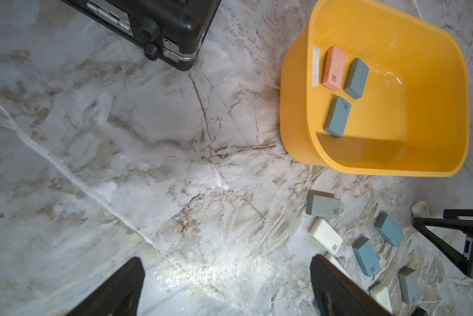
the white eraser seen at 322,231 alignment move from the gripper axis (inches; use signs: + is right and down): (4.7, 3.2)
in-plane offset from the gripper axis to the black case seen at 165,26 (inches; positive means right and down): (-1.8, -4.5)
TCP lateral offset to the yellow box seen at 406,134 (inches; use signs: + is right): 10.7
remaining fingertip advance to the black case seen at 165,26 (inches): 3.9
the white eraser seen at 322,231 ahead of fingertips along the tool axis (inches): 4.0
